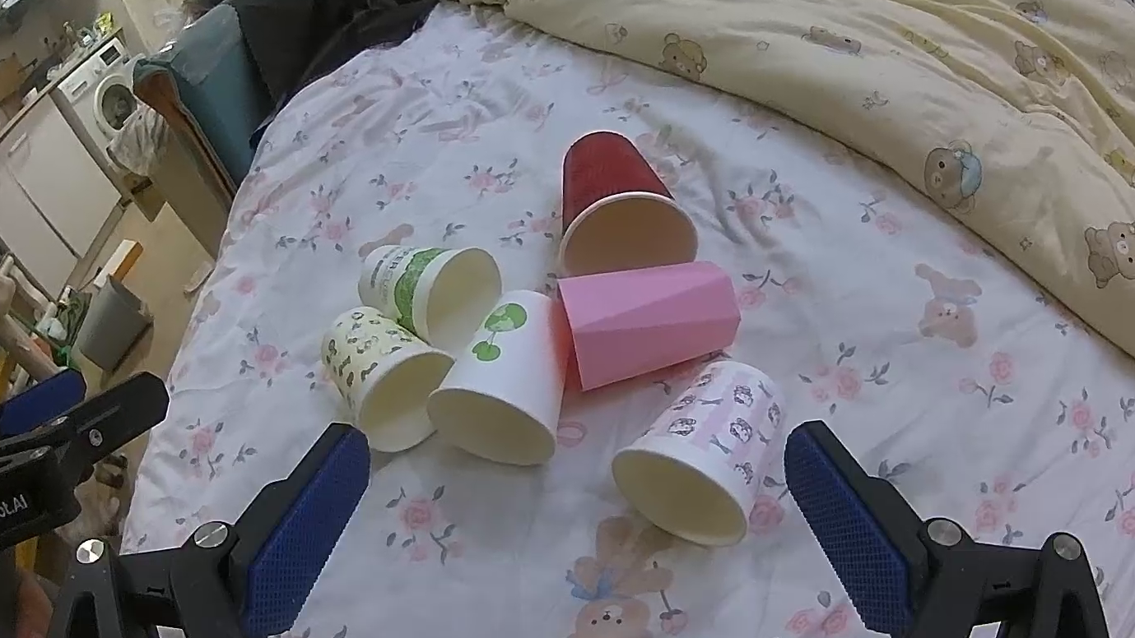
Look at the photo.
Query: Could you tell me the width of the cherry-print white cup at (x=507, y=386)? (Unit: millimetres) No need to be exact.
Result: 60 mm
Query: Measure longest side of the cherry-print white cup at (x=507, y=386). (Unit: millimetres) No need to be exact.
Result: 97 mm
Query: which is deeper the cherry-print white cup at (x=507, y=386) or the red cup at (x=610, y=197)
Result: the red cup
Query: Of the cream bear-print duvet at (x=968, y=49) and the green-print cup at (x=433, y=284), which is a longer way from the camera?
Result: the cream bear-print duvet
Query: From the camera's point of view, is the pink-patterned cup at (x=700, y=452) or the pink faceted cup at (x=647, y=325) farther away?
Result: the pink faceted cup
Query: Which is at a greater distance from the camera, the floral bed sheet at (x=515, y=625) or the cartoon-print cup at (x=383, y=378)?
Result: the cartoon-print cup
